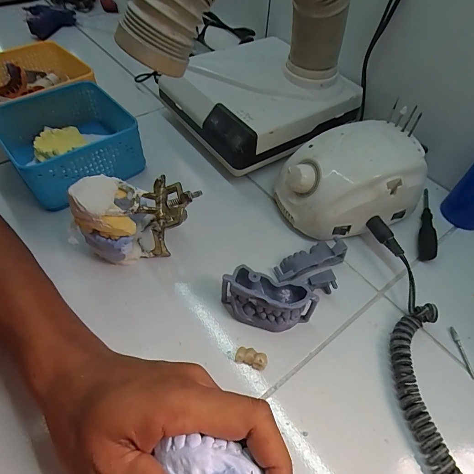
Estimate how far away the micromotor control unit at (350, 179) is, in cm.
34.4
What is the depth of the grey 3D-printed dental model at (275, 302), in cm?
28.0
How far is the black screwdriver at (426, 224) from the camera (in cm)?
36.9
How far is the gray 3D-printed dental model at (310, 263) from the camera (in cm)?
31.0
